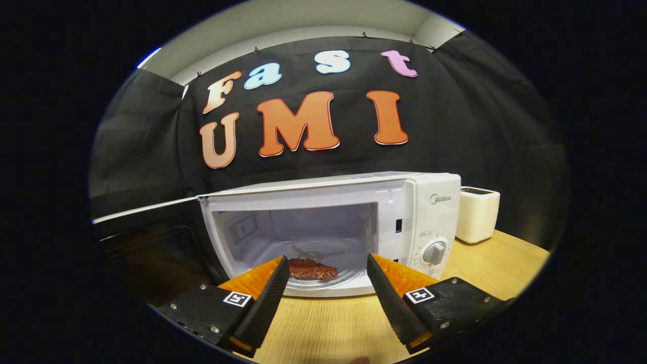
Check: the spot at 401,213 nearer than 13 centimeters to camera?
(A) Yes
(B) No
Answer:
B
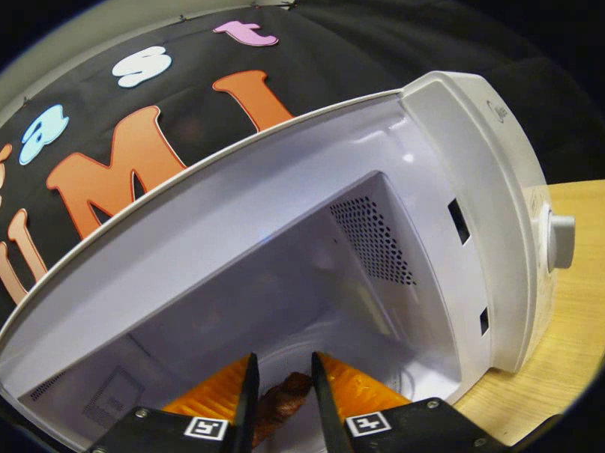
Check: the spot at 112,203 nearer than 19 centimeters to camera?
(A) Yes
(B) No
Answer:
B
